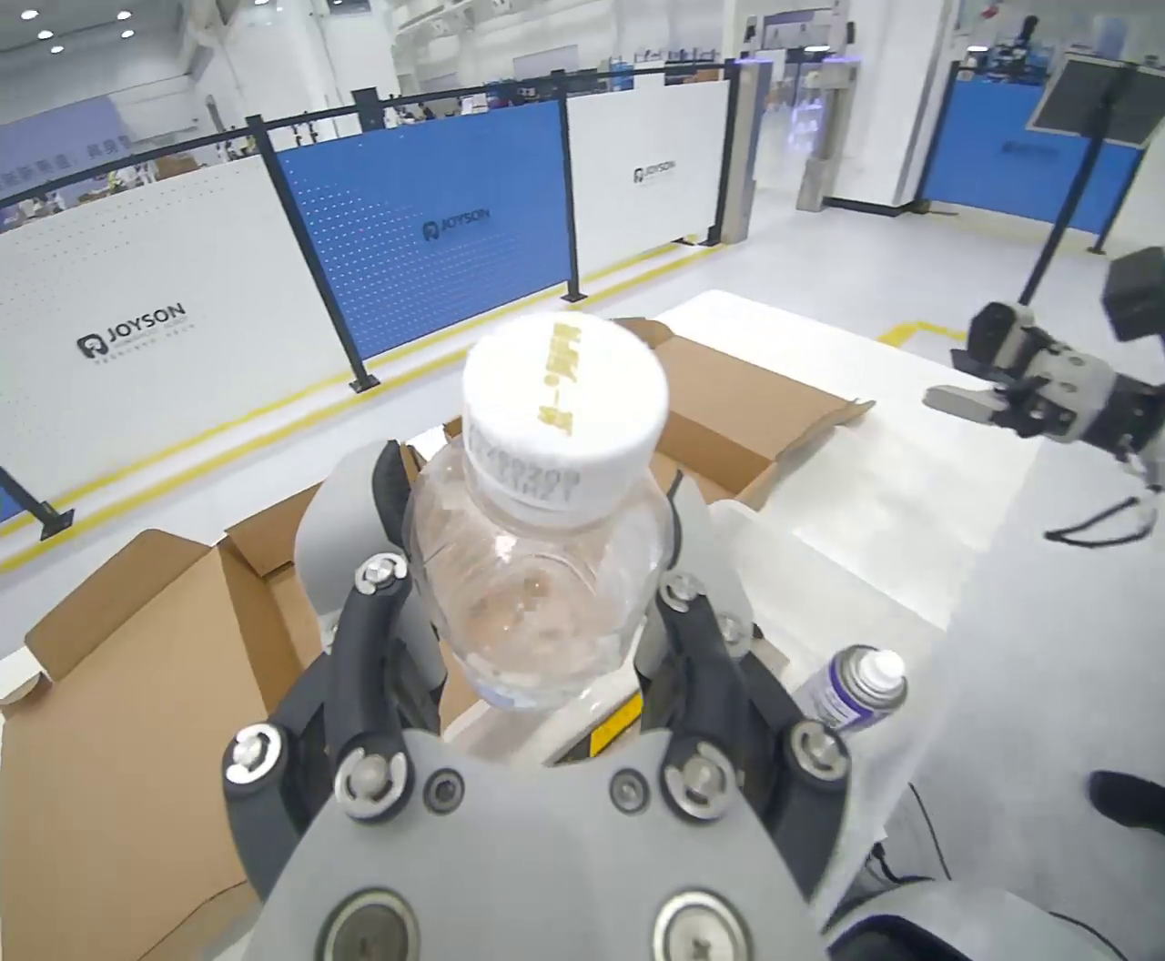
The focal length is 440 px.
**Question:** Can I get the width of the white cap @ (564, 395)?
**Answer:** It measures about 3 cm.

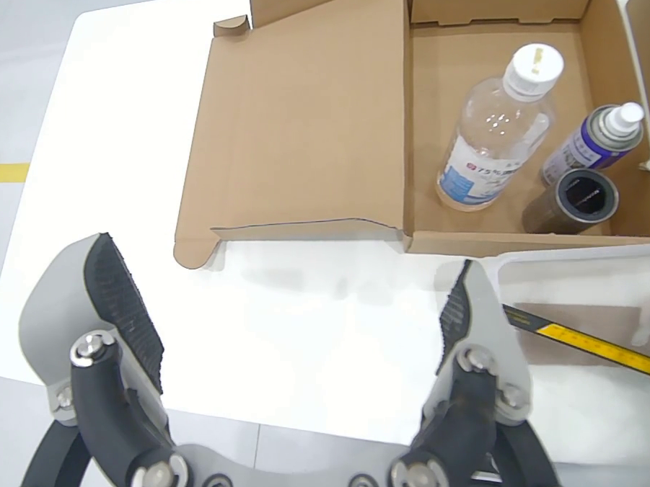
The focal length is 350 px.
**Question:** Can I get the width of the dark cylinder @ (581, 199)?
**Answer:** It measures about 5 cm.

